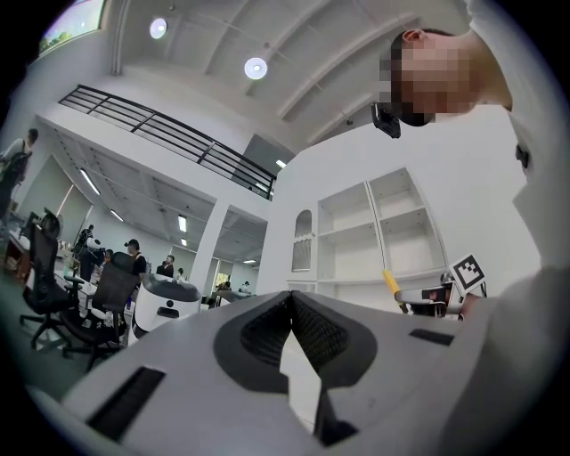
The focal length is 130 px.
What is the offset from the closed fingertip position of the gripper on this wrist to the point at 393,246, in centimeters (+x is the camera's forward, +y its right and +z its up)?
(63.9, 69.2, -8.5)

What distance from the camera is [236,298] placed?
118.2 centimetres

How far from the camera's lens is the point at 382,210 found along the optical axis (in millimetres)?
886

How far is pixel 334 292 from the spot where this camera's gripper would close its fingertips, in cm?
98.6

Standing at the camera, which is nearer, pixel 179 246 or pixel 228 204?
pixel 228 204

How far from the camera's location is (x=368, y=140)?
1.236 m

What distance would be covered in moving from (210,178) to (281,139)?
8.821ft

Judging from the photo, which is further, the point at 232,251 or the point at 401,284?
the point at 232,251

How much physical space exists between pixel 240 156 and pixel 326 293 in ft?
9.665

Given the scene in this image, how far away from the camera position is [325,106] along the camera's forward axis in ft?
11.011

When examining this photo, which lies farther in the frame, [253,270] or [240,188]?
[253,270]

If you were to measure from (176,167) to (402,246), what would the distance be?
109.53 inches

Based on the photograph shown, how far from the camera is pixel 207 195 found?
1.910 meters

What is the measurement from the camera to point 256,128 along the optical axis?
3188 mm

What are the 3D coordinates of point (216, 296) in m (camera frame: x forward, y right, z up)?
(1.270, -0.761, -0.771)

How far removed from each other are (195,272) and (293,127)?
5085mm

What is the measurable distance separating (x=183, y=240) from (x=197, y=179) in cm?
386.1

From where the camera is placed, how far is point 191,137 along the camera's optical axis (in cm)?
201.4

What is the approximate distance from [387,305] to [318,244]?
0.612 metres

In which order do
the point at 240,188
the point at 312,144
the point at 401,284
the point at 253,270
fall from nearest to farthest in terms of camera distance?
1. the point at 401,284
2. the point at 240,188
3. the point at 312,144
4. the point at 253,270

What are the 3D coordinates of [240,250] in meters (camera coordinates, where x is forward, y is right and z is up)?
(5.141, -1.826, -1.009)

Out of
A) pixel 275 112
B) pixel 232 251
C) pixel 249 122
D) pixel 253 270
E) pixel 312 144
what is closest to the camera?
pixel 249 122

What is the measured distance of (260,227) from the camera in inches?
116.96

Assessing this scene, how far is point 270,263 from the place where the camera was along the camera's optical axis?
1.894m

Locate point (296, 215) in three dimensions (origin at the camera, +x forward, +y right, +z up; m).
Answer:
(1.217, 0.084, 0.094)

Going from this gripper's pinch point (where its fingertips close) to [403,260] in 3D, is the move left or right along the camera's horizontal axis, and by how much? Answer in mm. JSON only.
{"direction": "right", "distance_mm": 718}

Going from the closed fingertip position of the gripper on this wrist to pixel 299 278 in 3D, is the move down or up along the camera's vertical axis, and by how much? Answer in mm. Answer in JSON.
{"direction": "down", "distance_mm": 321}
